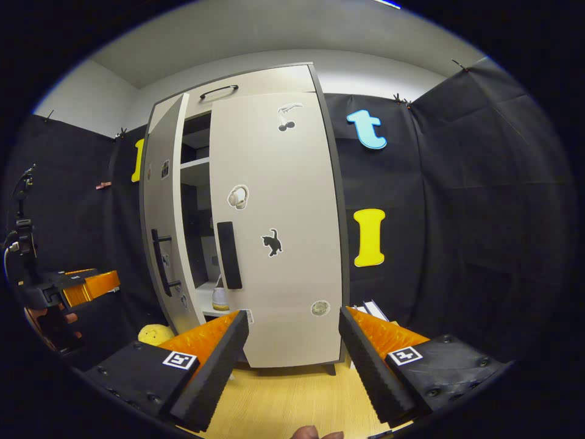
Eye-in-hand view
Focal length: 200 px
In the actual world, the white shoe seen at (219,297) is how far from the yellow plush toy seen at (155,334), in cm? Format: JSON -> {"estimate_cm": 53.7}
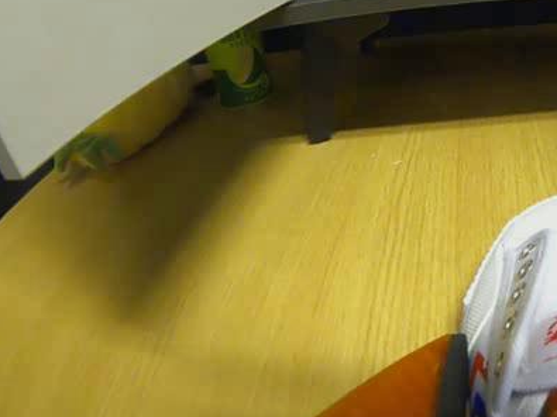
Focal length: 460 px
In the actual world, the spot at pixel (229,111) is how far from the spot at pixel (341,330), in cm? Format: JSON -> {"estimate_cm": 35.0}
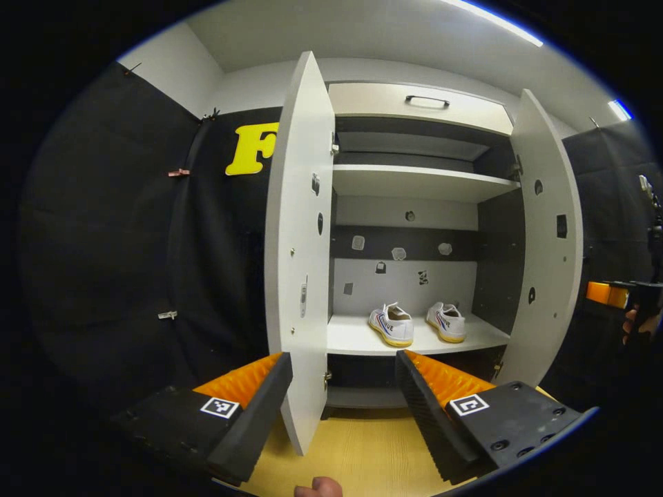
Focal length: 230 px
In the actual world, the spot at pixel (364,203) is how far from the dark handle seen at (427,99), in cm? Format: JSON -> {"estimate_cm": 43.2}
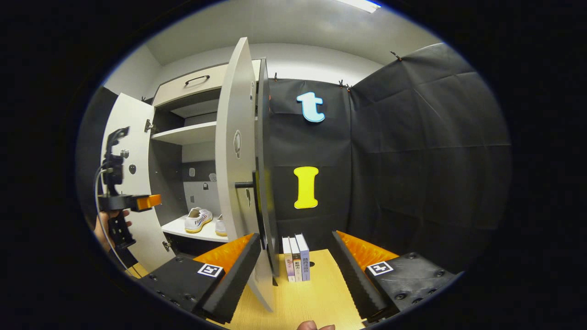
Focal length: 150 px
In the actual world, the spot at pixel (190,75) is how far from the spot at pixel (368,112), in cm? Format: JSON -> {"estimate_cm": 108.3}
